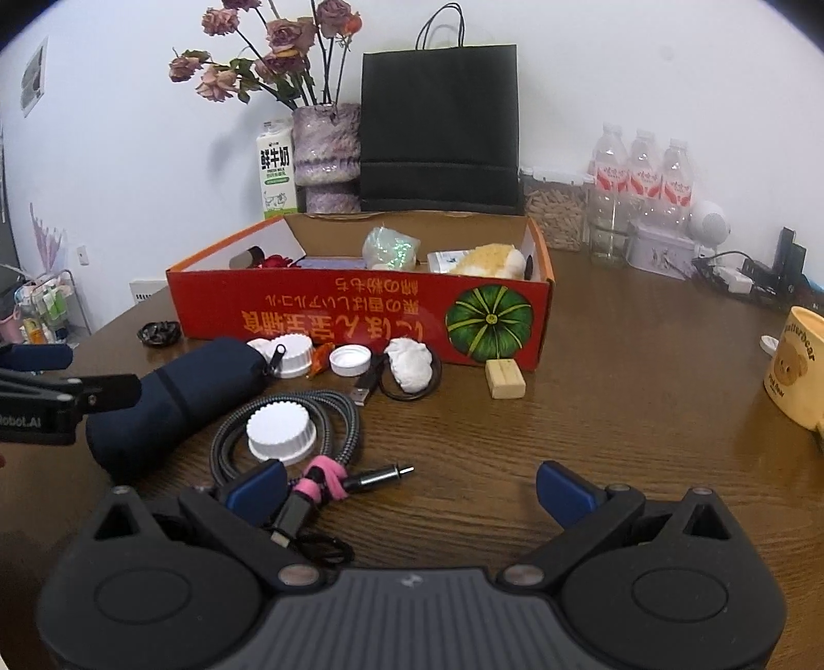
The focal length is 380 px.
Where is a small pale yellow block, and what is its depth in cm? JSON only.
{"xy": [504, 378], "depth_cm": 24.9}
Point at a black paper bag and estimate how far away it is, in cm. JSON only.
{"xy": [439, 121], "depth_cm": 49.8}
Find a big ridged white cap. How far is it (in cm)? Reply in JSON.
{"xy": [281, 431], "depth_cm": 20.4}
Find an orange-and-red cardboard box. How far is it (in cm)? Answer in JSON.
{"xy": [473, 319], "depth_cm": 25.7}
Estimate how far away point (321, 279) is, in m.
0.26
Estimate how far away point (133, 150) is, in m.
0.78
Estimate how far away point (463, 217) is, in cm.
43.1
